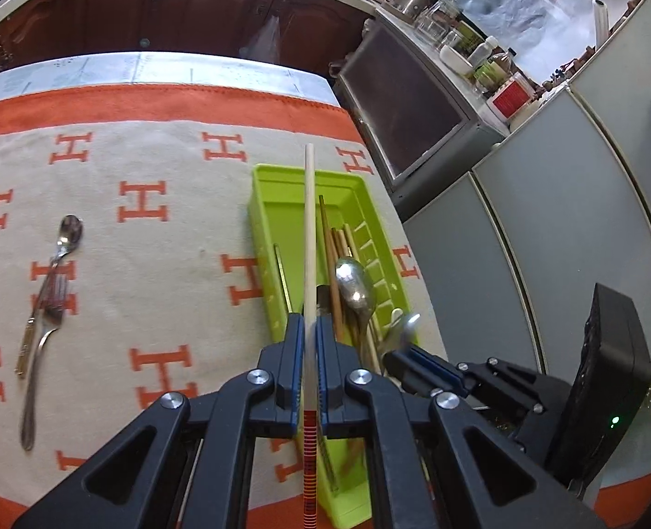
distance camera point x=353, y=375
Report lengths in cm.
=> ~8.4cm.
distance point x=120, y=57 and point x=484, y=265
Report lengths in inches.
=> ~31.4in.
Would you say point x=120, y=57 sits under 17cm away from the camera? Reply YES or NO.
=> NO.
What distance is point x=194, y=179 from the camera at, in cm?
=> ~23.9cm.
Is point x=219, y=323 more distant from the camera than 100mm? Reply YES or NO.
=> YES.
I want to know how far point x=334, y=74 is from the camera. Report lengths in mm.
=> ~964mm.
